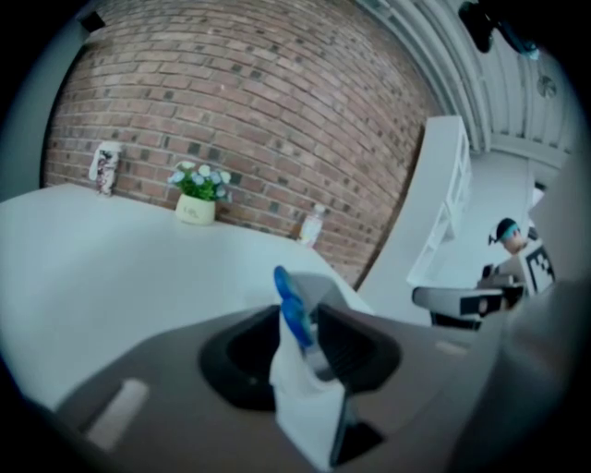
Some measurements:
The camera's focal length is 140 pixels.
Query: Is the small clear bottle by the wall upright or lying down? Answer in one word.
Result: Upright
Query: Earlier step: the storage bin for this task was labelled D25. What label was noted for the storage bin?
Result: It was D25.
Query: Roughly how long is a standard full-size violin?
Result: About 60 centimetres
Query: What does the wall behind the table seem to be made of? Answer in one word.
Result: Brick
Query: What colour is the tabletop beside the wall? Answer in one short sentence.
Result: The tabletop is white.
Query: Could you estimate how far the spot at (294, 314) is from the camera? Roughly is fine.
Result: 89 mm
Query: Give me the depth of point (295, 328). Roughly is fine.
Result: 82 mm
